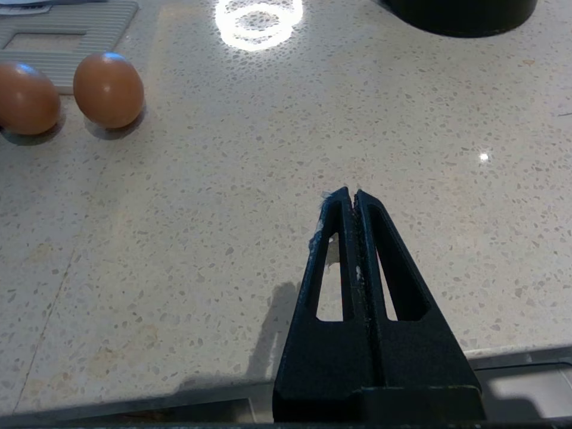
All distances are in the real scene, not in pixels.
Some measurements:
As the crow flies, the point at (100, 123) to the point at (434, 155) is 22 cm.
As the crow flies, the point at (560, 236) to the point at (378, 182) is 11 cm.
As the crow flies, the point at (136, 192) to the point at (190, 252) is 6 cm.
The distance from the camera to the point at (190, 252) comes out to 23 cm.
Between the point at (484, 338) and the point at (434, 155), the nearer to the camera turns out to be the point at (484, 338).
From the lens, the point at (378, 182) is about 24 cm away.
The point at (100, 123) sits 27 cm from the camera.
